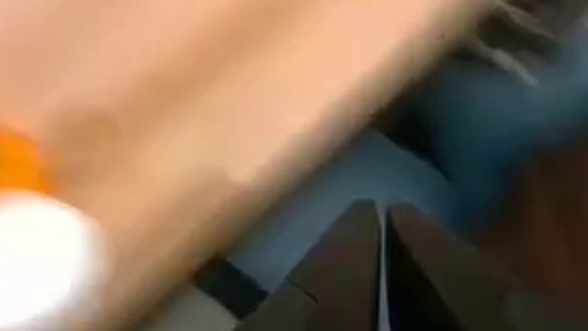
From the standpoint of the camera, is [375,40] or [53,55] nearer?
[53,55]

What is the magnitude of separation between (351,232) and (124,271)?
221 millimetres

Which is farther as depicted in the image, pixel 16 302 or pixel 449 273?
pixel 16 302

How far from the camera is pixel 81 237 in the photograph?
0.664 feet

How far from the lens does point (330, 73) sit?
0.298 metres

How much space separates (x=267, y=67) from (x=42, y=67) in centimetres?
9.3

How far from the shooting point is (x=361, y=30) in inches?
11.59

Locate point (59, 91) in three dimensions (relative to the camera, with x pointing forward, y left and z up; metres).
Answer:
(0.238, 0.087, 0.028)

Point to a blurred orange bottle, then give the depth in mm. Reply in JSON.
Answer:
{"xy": [8, 249], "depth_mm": 190}

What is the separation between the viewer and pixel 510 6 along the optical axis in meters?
0.329

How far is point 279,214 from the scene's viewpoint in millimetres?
325

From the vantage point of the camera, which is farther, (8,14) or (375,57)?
(375,57)

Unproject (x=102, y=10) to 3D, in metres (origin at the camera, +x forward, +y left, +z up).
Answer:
(0.231, 0.070, 0.057)

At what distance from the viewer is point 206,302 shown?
0.327 m

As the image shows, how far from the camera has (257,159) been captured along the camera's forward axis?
30.0 centimetres

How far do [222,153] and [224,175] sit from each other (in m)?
0.012

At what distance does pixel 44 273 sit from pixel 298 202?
15.1cm

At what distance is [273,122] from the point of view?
0.294m
